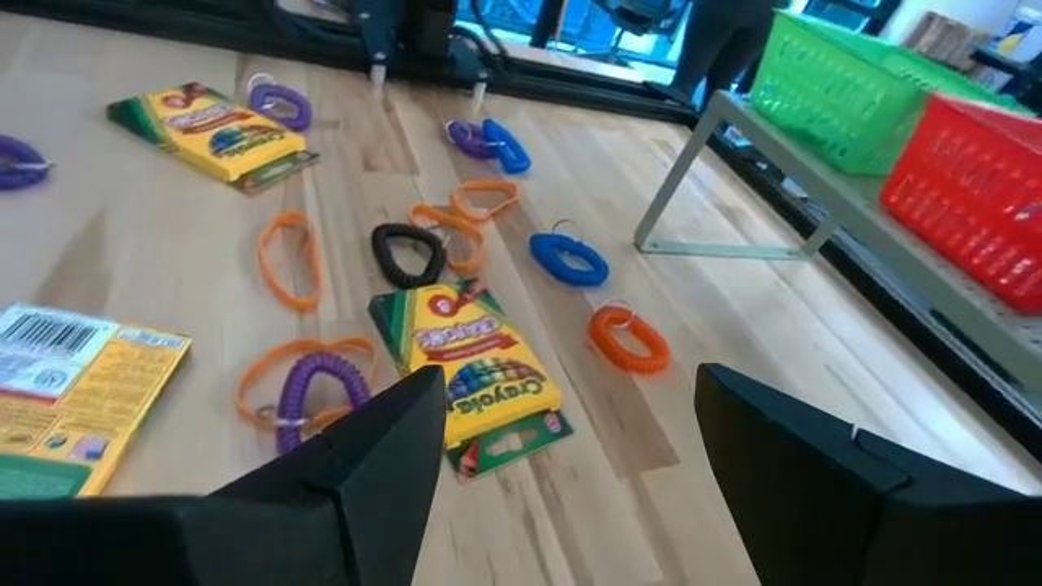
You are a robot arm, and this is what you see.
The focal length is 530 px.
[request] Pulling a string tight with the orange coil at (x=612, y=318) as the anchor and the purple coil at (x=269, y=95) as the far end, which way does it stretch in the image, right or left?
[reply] left
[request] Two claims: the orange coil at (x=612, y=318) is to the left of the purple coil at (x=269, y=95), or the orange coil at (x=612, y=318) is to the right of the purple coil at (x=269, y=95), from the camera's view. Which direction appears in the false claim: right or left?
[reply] left
